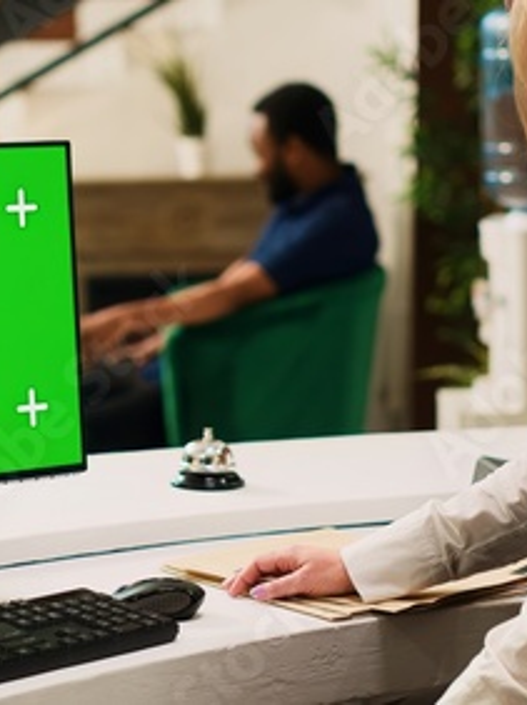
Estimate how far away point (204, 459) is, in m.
2.49
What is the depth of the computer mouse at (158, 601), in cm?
197.7
